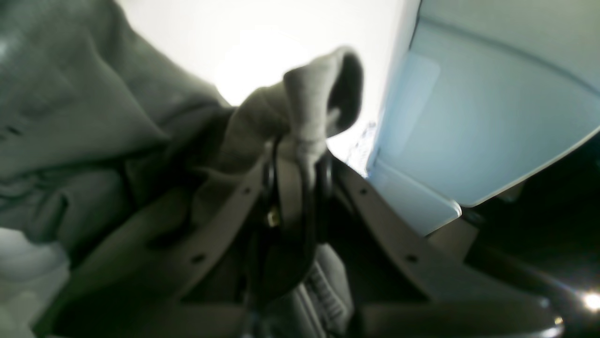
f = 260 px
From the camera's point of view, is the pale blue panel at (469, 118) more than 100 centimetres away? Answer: No.
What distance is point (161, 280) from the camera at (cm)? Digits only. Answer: 5.1
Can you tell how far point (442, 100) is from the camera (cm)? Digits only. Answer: 72.0
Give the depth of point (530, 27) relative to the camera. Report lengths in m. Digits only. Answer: 0.476
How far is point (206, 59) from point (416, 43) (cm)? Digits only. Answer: 62.5
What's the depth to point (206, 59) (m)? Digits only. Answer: 0.178
